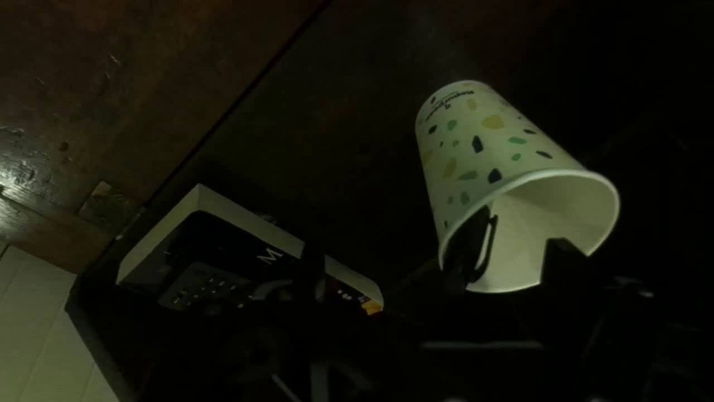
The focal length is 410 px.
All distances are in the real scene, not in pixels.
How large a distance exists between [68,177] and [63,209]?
32 millimetres

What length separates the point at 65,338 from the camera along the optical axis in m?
0.72

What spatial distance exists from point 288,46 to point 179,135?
0.09m

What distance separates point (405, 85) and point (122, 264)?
257mm

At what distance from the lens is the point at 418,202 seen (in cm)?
33.4

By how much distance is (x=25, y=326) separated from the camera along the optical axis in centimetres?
68.7

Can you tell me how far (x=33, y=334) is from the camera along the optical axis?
69.0 centimetres

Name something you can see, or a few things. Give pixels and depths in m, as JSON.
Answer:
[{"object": "dark clipped pen", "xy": [472, 243], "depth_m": 0.198}]

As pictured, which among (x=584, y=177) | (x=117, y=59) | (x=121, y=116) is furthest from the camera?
(x=121, y=116)

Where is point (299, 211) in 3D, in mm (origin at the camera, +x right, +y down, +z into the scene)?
(-48, 6, 323)

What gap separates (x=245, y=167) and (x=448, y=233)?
159 millimetres

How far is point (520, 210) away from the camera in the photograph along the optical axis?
0.812ft

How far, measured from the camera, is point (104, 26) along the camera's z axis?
215 mm

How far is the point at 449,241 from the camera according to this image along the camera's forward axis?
0.20 metres

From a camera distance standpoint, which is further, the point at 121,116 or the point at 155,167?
the point at 155,167

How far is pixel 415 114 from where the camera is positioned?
0.28 metres

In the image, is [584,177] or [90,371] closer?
[584,177]

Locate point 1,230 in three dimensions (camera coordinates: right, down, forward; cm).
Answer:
(-26.1, 1.9, 29.9)
